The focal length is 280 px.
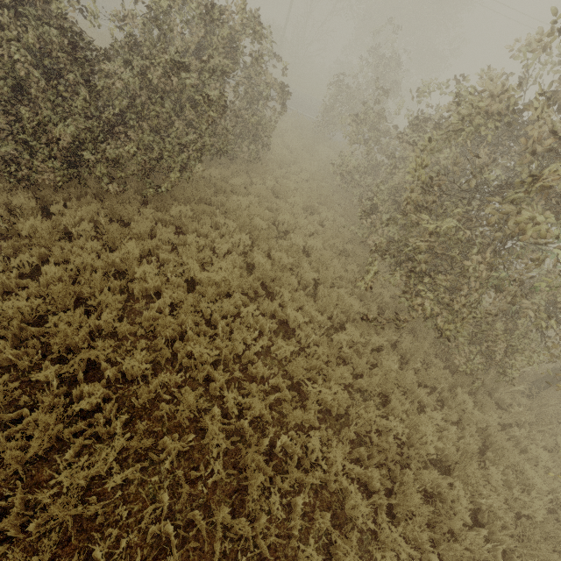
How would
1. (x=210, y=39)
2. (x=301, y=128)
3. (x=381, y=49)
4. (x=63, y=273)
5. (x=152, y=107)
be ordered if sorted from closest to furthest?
(x=63, y=273) → (x=152, y=107) → (x=210, y=39) → (x=301, y=128) → (x=381, y=49)

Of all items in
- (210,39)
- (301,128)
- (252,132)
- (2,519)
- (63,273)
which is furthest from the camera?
(301,128)

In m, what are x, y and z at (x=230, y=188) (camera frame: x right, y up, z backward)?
(-1.68, 3.12, -9.54)

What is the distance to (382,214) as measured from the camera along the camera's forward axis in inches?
338

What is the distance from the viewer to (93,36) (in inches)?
667

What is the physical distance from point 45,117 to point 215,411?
6729 mm

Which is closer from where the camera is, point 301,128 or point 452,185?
point 452,185

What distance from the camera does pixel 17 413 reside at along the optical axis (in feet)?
13.3

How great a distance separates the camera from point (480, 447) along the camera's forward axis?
247 inches

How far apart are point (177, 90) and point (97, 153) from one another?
2.48 metres

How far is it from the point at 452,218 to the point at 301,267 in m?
3.75

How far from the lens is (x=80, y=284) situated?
5.95 metres

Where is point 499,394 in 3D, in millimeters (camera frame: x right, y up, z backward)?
(5650, -2955, -7246)

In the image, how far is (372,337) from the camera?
692 centimetres

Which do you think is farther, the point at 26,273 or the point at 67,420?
the point at 26,273

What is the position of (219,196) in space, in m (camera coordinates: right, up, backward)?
(-2.02, 2.78, -9.31)

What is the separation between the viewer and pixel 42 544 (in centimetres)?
311

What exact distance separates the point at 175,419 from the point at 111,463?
3.36 ft

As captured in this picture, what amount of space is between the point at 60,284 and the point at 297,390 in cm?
488

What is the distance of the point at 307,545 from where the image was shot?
4.18 metres

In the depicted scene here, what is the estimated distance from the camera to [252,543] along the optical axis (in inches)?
147

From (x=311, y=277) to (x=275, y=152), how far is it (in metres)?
8.10

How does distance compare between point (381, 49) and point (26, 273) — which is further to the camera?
point (381, 49)
